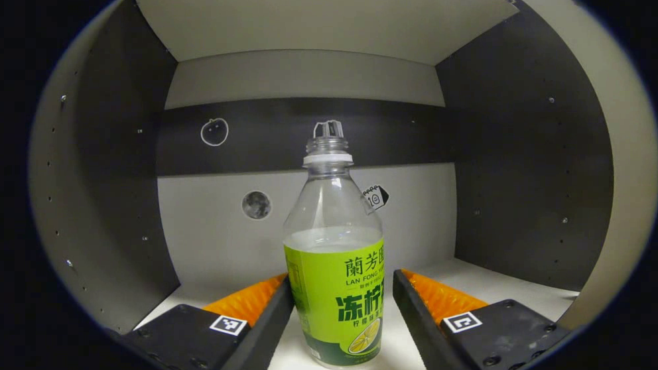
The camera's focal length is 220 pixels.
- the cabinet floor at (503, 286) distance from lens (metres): 0.195
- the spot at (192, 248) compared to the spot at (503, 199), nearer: spot at (503, 199)
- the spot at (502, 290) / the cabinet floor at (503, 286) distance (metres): 0.011
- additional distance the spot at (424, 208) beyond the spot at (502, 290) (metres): 0.144
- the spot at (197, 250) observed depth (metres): 0.271
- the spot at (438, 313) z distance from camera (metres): 0.080
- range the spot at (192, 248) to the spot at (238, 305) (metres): 0.239
